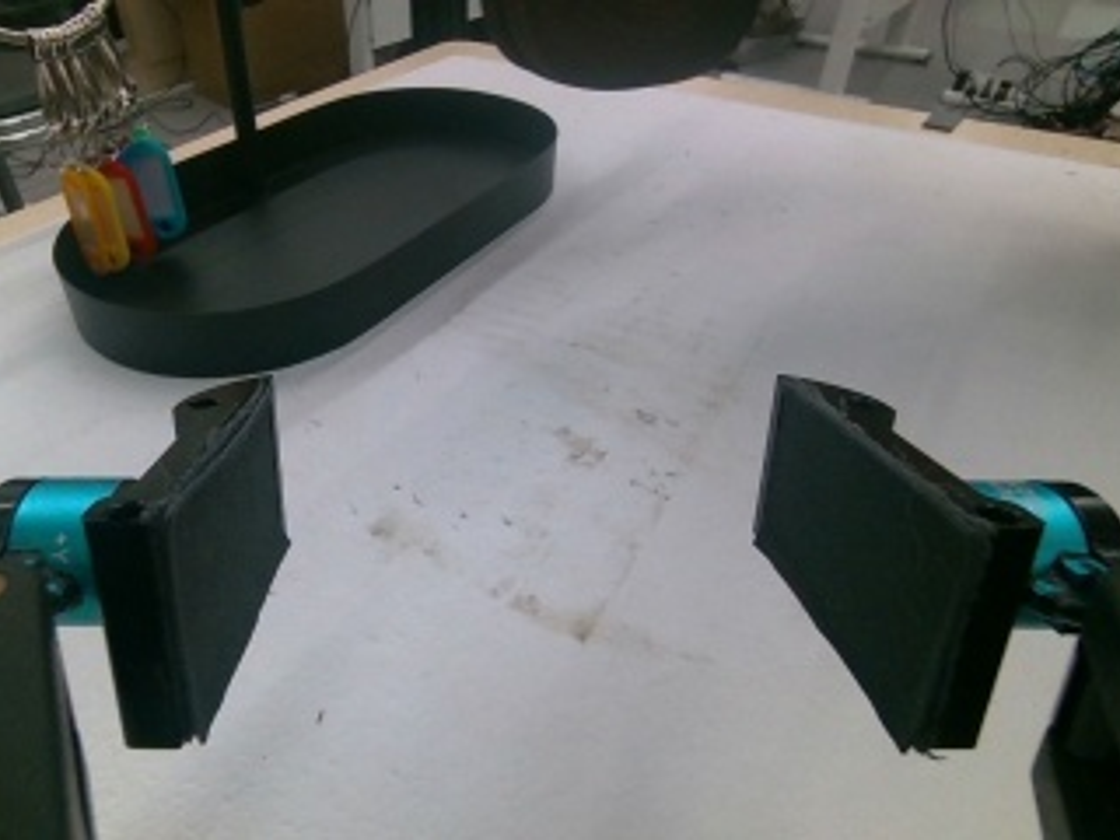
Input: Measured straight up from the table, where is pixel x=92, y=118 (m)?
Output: 0.077
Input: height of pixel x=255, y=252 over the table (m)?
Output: 0.000
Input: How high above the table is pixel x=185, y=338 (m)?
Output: 0.020
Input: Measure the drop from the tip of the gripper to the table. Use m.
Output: 0.101
